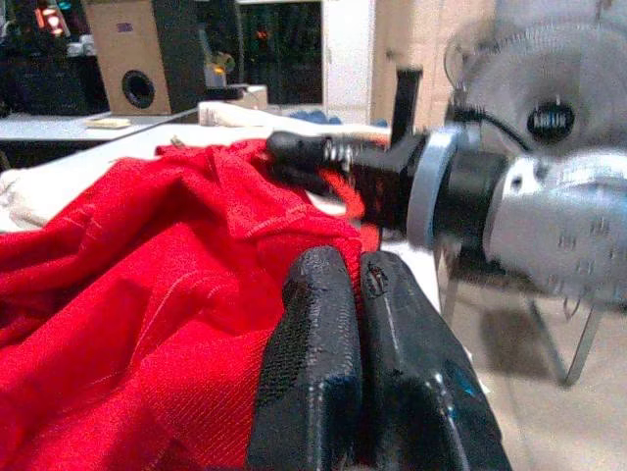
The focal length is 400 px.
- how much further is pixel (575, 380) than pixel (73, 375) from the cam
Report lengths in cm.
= 87.5
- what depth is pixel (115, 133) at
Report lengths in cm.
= 91.7
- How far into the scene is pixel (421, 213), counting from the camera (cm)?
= 19.7
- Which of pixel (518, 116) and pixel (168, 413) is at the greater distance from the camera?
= pixel (518, 116)
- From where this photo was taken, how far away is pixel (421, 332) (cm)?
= 6.3
